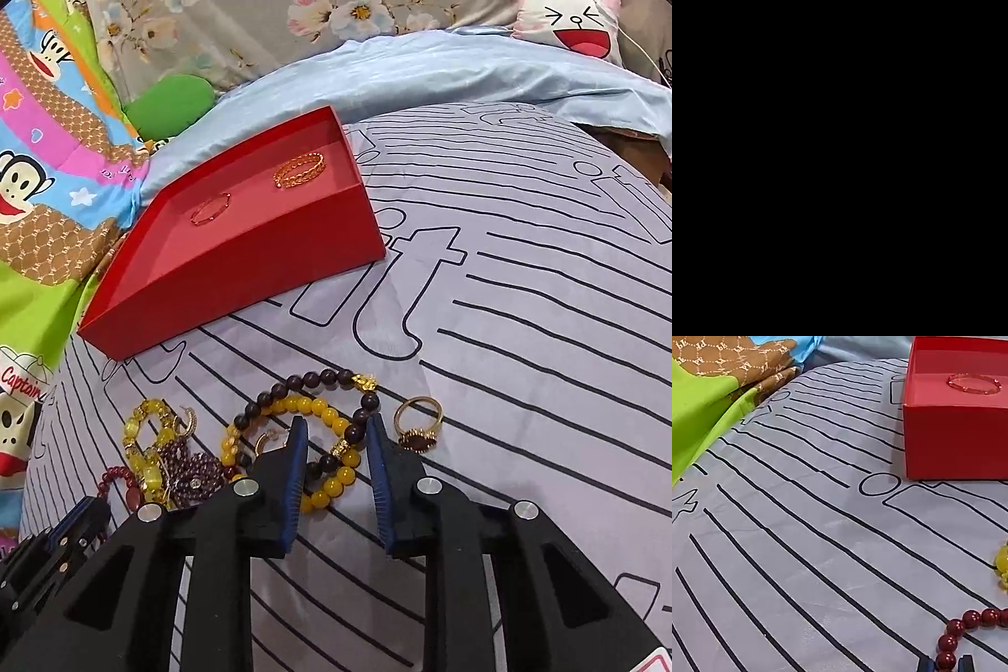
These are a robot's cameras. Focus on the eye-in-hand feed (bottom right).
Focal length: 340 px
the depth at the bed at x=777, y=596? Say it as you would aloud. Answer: sixteen centimetres
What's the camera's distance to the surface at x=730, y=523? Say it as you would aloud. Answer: twenty-one centimetres
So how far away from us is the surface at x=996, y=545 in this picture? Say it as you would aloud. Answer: sixteen centimetres
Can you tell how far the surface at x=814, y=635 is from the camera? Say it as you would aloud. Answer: fourteen centimetres
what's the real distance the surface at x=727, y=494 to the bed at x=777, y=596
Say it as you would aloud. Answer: eleven centimetres
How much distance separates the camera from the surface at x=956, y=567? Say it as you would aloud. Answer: fifteen centimetres
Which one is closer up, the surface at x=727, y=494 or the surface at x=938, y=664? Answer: the surface at x=938, y=664
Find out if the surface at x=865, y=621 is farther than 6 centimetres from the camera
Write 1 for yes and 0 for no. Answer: 1
